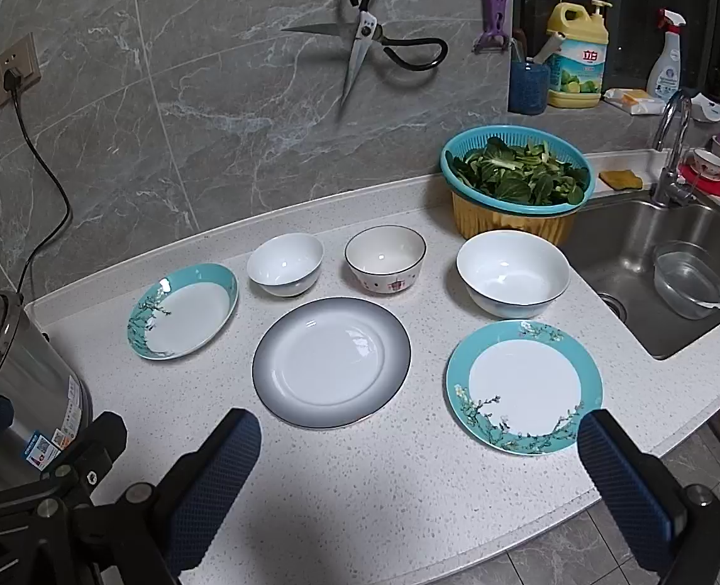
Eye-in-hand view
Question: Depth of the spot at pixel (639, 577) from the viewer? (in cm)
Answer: about 71.8cm

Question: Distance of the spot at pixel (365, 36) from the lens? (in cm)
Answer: about 47.5cm

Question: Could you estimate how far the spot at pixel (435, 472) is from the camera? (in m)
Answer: about 0.371m

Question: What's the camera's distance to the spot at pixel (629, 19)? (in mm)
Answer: about 604mm

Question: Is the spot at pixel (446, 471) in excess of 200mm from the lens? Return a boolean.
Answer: true

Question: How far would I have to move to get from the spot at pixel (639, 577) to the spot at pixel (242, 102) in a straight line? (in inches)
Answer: about 62.9in

